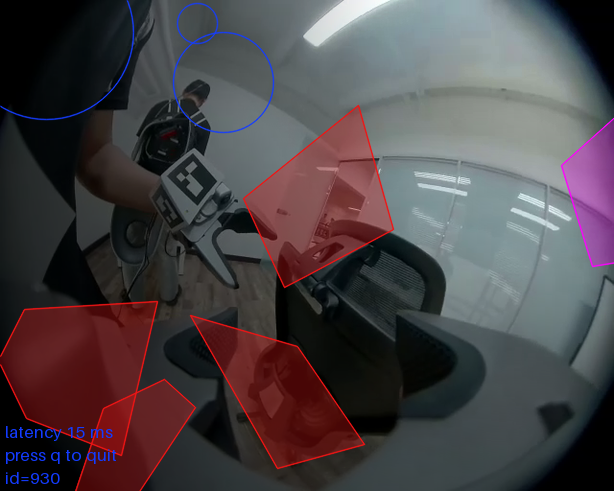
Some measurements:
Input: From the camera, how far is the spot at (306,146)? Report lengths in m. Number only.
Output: 2.17
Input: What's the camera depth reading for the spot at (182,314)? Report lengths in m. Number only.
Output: 0.89
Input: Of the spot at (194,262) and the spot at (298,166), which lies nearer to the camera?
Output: spot at (194,262)
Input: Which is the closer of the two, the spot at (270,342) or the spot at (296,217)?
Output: spot at (270,342)
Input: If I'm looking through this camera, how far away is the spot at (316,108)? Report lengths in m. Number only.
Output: 2.02
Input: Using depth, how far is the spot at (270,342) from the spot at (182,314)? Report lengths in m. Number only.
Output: 0.77
